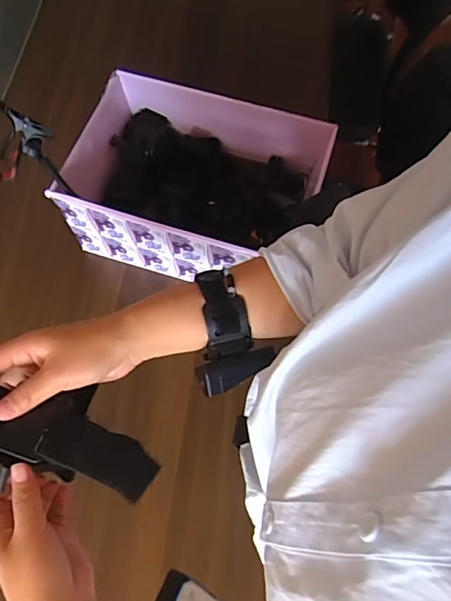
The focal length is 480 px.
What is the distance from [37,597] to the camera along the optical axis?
323 millimetres

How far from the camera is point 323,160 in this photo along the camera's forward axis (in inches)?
27.30

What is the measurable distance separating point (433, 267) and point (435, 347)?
0.139 ft

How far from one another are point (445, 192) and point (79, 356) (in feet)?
0.896

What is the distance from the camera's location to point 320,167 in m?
0.700

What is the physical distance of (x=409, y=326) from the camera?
0.785 feet

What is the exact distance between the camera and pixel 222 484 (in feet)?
2.237

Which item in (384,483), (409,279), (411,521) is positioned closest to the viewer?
(411,521)

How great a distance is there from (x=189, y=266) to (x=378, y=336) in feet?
1.448

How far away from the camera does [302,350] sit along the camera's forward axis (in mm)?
293

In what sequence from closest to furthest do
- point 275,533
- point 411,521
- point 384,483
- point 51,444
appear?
1. point 411,521
2. point 384,483
3. point 275,533
4. point 51,444

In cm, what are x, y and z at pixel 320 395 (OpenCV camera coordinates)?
(5.4, 5.4, 27.2)

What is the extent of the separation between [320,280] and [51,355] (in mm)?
217

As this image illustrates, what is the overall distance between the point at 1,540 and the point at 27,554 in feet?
0.105

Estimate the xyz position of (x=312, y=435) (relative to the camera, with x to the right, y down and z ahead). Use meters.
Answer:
(0.049, 0.076, 0.270)

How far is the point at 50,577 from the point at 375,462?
24.5 centimetres

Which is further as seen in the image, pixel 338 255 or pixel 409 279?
pixel 338 255

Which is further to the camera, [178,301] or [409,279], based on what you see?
[178,301]

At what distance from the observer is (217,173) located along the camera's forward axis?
722 millimetres

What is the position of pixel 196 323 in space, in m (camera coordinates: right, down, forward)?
(-0.024, 0.019, 0.397)

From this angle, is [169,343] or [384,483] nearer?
[384,483]

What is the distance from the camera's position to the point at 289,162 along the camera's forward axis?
721 millimetres

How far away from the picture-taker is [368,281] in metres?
0.259
